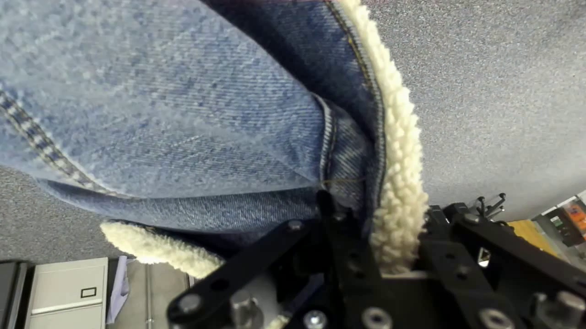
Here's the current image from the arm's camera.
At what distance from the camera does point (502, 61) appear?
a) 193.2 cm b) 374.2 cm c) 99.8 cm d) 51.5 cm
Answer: a
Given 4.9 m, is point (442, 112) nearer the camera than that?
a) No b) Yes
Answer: b
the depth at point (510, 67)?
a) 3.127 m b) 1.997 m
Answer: b
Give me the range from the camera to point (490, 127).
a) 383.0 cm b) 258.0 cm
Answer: b
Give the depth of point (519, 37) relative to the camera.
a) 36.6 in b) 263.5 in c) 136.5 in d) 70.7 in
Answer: d
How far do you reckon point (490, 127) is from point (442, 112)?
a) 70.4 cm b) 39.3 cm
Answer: a
